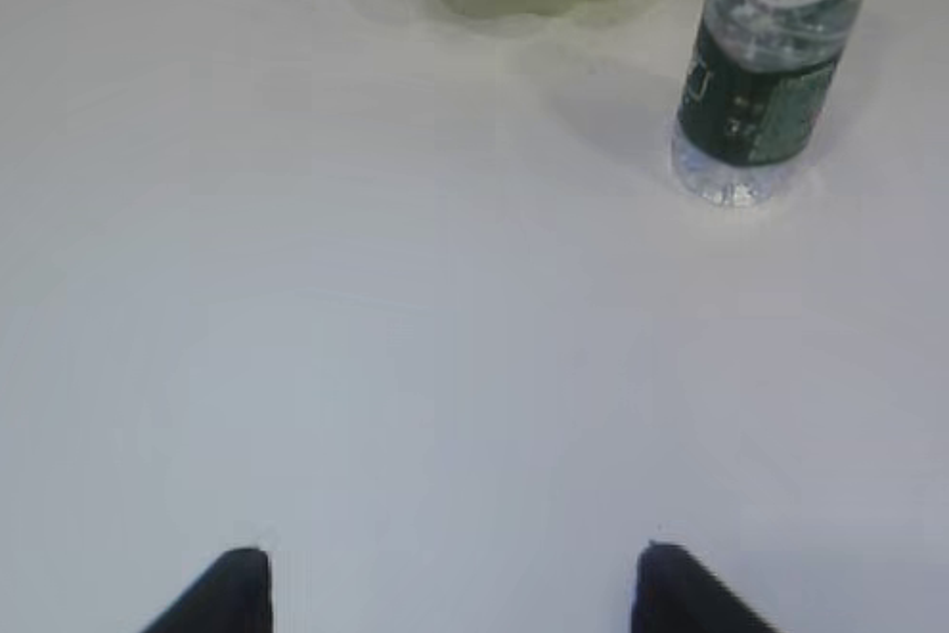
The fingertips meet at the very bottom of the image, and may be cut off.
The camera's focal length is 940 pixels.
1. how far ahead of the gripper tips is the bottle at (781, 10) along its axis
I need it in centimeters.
27.1
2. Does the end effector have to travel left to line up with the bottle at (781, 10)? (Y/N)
N.
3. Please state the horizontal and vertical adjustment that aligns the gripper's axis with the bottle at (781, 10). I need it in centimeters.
12.3 to the right / 7.0 up
